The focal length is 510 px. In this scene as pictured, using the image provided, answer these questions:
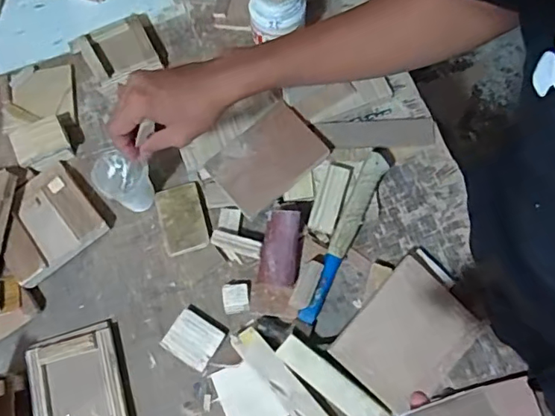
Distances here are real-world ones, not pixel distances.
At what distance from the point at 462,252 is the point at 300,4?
1.318 feet

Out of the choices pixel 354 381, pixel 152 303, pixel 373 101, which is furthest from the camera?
pixel 373 101

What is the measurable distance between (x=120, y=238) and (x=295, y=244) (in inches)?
9.93

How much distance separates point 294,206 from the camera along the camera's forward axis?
714 mm

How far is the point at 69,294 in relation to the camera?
2.320 ft

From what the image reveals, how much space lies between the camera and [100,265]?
2.355ft

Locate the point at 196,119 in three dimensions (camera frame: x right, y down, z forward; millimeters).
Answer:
(-81, -89, 515)

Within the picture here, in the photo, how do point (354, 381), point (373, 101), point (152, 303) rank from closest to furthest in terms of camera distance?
point (354, 381), point (152, 303), point (373, 101)

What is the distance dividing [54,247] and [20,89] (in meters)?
0.27

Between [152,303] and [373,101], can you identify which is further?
[373,101]

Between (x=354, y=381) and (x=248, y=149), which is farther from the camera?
(x=248, y=149)

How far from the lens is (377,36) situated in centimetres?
49.0

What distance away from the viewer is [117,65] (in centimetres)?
77.1

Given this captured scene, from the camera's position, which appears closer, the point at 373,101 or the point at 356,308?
the point at 356,308

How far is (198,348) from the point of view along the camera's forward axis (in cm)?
65.5

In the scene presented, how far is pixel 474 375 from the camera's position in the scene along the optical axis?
655 millimetres

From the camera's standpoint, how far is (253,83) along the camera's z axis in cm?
50.1

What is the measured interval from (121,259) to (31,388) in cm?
19.3

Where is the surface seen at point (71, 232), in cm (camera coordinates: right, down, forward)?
(-27.9, 3.4, 69.6)

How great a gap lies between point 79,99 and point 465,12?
0.58 metres

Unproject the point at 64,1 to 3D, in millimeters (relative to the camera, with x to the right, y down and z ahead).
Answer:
(-355, -345, 856)

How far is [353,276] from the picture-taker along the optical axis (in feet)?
2.29

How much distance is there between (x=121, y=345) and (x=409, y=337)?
1.210ft
